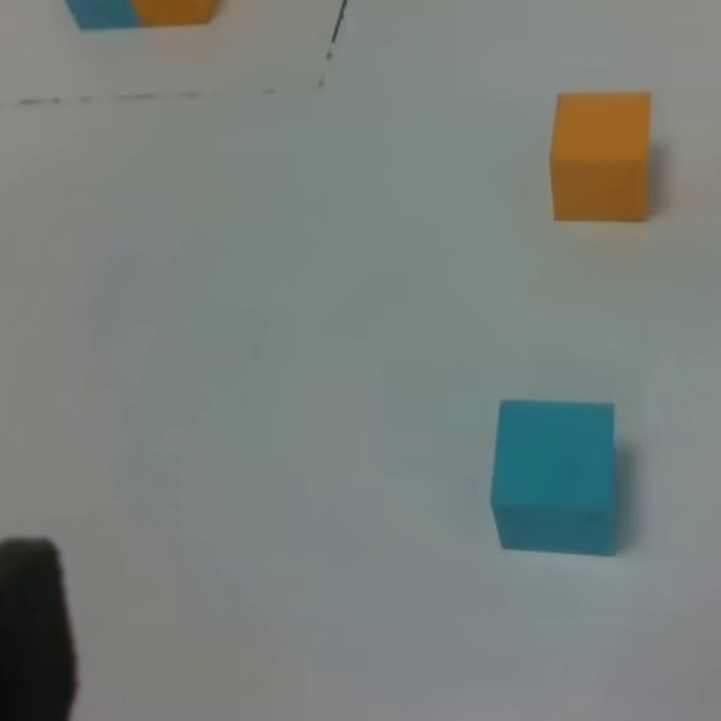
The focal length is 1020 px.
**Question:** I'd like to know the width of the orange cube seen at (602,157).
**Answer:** 4.0 centimeters

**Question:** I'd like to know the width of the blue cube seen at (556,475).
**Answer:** 4.2 centimeters

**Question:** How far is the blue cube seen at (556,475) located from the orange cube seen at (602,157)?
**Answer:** 14.9 centimeters

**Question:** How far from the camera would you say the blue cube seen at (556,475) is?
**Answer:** 35.3 centimeters

